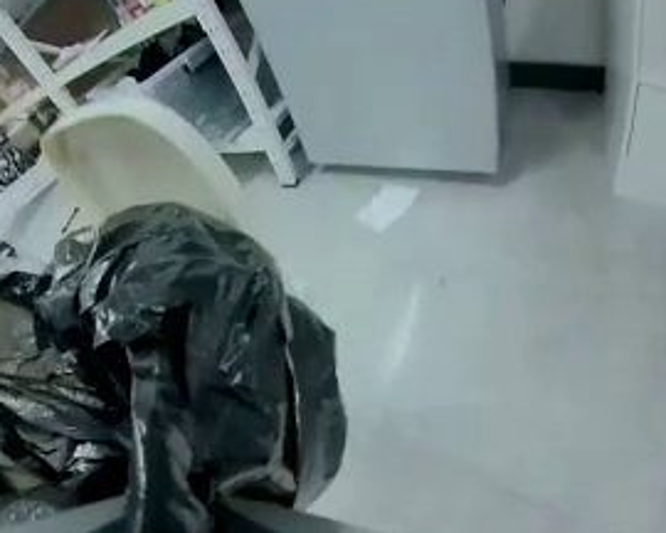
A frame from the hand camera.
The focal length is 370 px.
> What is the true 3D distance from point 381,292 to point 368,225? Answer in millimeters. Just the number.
212
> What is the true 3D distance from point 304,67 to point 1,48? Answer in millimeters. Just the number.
2510
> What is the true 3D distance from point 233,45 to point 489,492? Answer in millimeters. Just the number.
1091
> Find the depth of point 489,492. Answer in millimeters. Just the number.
589
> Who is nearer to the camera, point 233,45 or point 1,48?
point 233,45
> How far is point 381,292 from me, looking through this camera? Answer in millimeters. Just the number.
886
